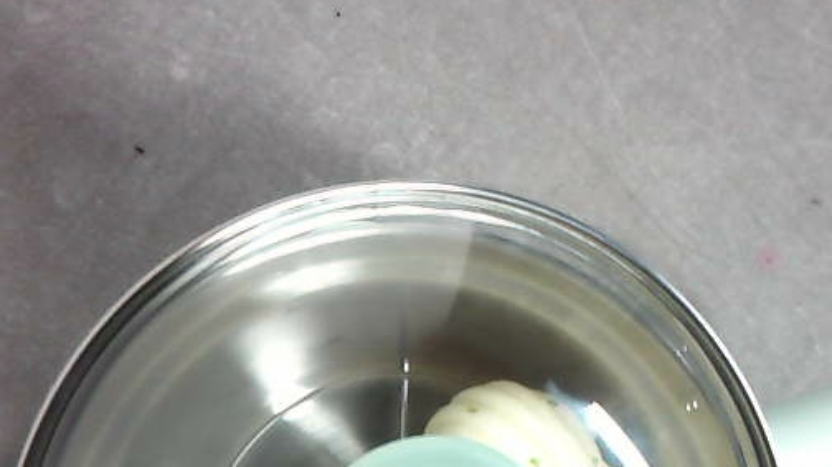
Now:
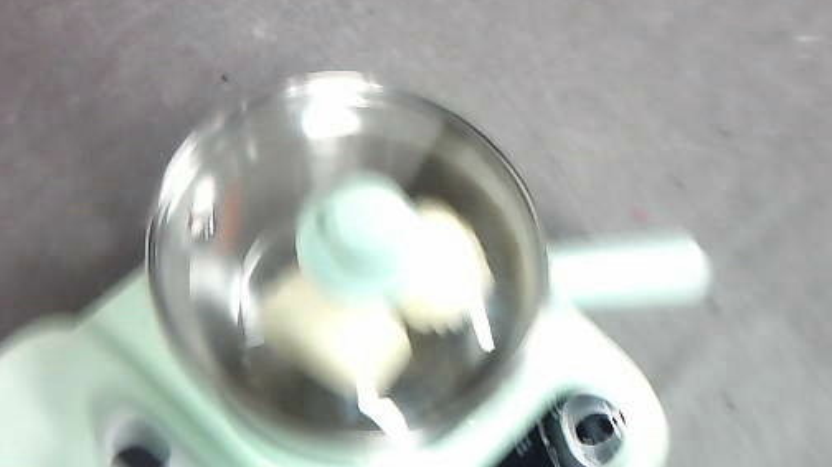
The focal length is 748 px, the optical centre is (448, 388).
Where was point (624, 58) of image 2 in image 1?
[712, 25]
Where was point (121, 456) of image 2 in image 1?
out of view
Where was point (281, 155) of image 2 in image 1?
[223, 361]
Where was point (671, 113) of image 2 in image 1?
[789, 97]
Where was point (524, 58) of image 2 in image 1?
[569, 48]
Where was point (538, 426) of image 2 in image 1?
out of view
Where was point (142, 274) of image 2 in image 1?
out of view
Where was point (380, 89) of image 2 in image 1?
[388, 225]
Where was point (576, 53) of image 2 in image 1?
[643, 29]
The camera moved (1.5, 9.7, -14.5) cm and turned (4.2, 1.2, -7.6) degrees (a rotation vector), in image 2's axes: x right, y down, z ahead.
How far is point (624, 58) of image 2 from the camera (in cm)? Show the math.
In image 1: (712, 25)
Lens distortion: small
Corrected for the turn = (712, 25) rotated by (-4.2, -1.2, 7.6) degrees = (727, 128)
Shift in x = 727 - 624 = 103 px
Pixels from centre = 727 - 448 = 279 px
Depth = (focal length × move right - pixels from centre × move ahead) / shift = (748 × 1.5 - 279 × (-14.5)) / 103 = (1122 - (-4045.5)) / 103 = 5167.5 / 103 = 50.2 cm
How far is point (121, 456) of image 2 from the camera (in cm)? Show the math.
In image 1: out of view, so can't triangulate
Depth by eye ≈ 28.5 cm
